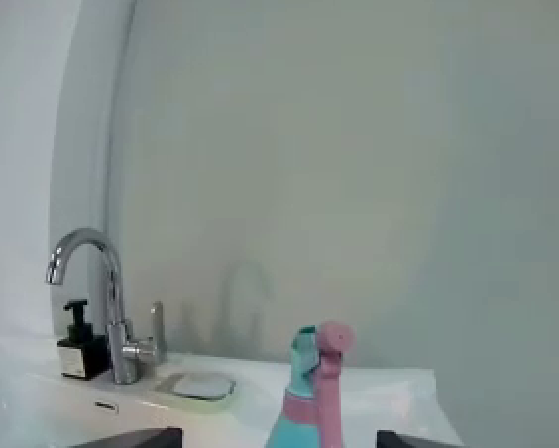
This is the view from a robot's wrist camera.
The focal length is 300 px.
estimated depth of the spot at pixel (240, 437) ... 0.329 m
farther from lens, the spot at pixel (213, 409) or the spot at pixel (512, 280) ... the spot at pixel (512, 280)
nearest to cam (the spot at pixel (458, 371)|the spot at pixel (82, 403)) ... the spot at pixel (82, 403)
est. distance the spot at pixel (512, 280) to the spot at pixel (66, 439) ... 0.880 m
